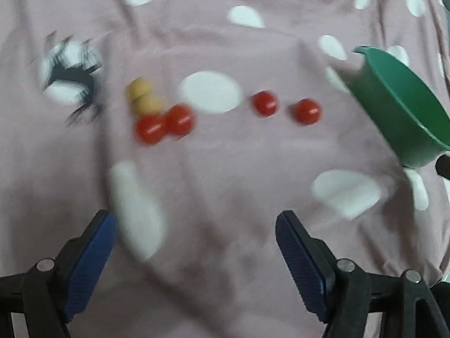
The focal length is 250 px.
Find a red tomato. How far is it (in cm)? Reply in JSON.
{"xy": [181, 117], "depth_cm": 22.4}
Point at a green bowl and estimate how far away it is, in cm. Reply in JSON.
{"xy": [410, 117], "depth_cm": 21.4}
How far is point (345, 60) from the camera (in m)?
0.43
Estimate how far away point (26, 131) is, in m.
0.20
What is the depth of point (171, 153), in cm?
22.1
